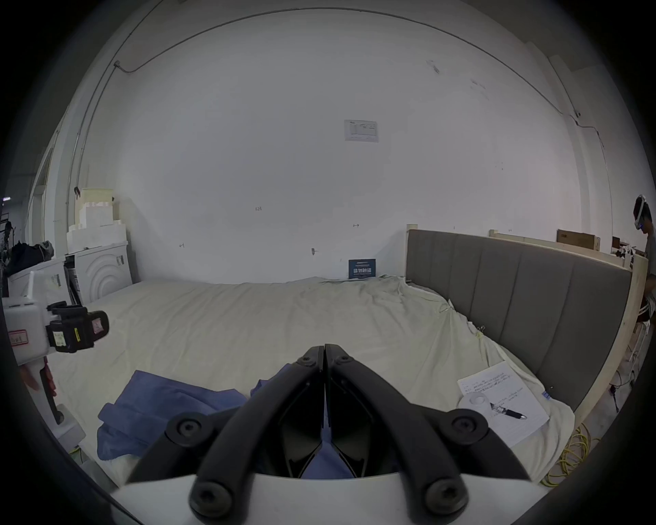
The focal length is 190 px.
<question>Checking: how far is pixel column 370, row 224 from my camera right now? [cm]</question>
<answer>118.7 cm.</answer>
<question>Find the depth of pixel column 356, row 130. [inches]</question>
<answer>About 41.7 in from the camera.</answer>
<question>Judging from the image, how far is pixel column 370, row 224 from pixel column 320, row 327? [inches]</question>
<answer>30.8 in or so.</answer>
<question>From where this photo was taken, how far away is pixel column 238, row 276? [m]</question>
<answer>Close to 1.220 m.</answer>
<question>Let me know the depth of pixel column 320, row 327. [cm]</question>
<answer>I'd estimate 62.0 cm.</answer>
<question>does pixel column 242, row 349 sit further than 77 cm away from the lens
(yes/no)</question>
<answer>no</answer>
